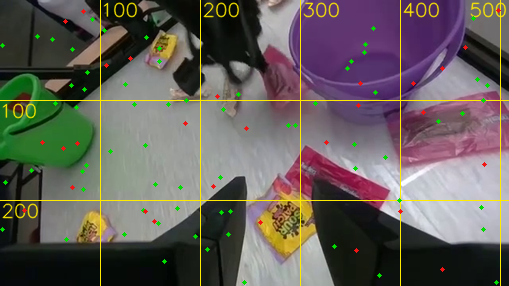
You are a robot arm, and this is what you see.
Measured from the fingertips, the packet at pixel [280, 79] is 28 cm away.
